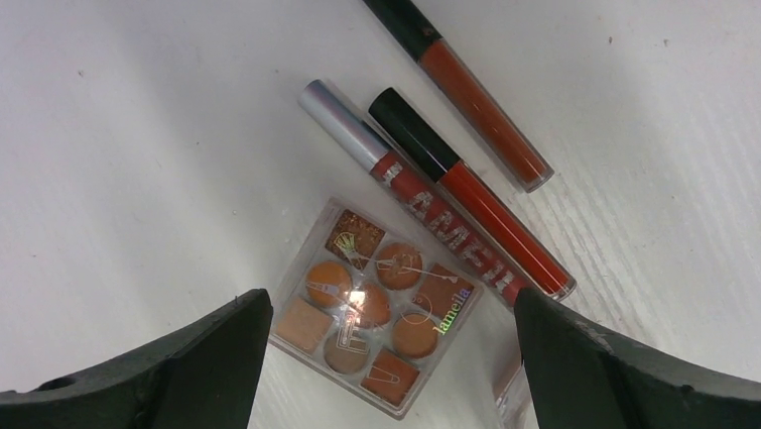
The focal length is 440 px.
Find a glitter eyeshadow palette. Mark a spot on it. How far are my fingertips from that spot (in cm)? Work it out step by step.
Where the fingertips would meet: pixel (392, 298), depth ~ 14.9 cm
Glitter eyeshadow palette: pixel (374, 300), depth ~ 17.5 cm
Forward = object depth - fingertip depth = 17.5 - 14.9 = 2.6 cm
Right of the fingertips ~ -0.8 cm
Down from the fingertips ~ 0.4 cm
Straight-line distance = sqrt(forward**2 + right**2 + down**2) = sqrt(2.6**2 + (-0.8)**2 + 0.4**2) = 2.7 cm
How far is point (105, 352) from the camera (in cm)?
19.1
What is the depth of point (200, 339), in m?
0.097
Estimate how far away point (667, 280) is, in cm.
17.2
